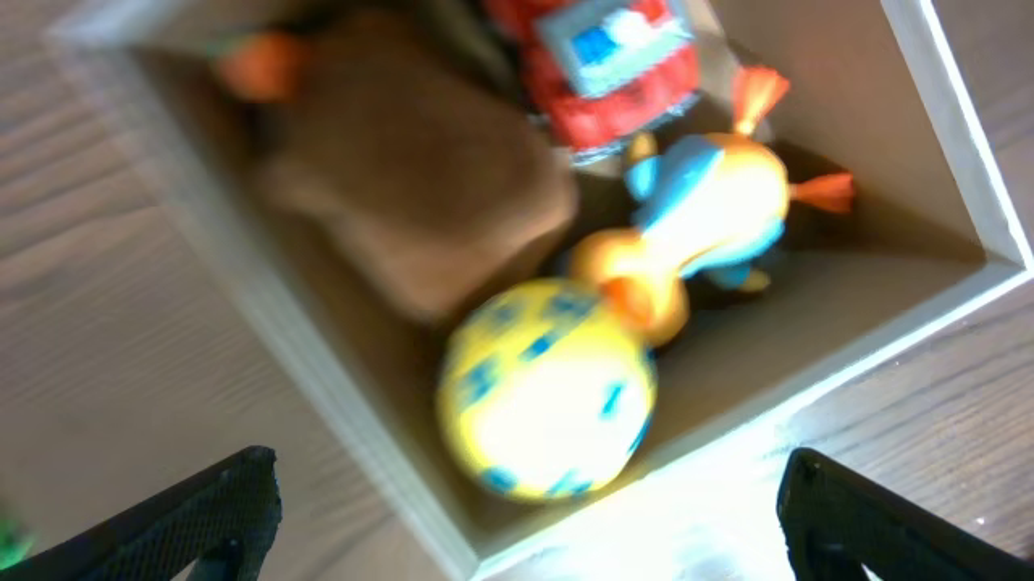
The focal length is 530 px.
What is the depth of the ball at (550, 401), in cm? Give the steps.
Actual size ~ 6.6 cm
Edge pixels: (470, 315), (616, 473)
Apparent size = sqrt((616 - 470)**2 + (473 - 315)**2) = 215 px
Depth = focal length * actual size / apparent size = 530 * 6.6 / 215 = 16.3 cm
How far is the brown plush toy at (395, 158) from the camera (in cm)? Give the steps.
Actual size ~ 6.7 cm
Edge pixels: (329, 235), (466, 78)
Apparent size = sqrt((466 - 329)**2 + (235 - 78)**2) = 208 px
Depth = focal length * actual size / apparent size = 530 * 6.7 / 208 = 17.1 cm
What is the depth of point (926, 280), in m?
0.164
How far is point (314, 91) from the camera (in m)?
0.165
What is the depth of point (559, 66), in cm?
17.0
